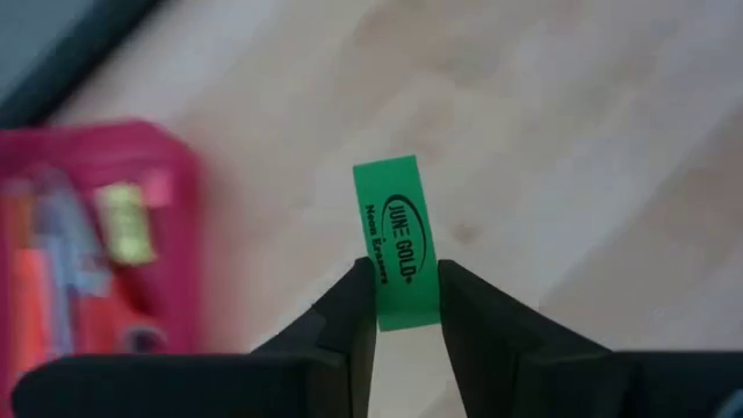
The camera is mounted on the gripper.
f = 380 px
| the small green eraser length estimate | 46 millimetres |
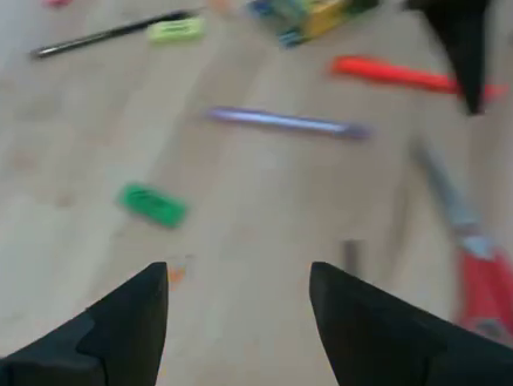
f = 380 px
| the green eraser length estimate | 53 millimetres |
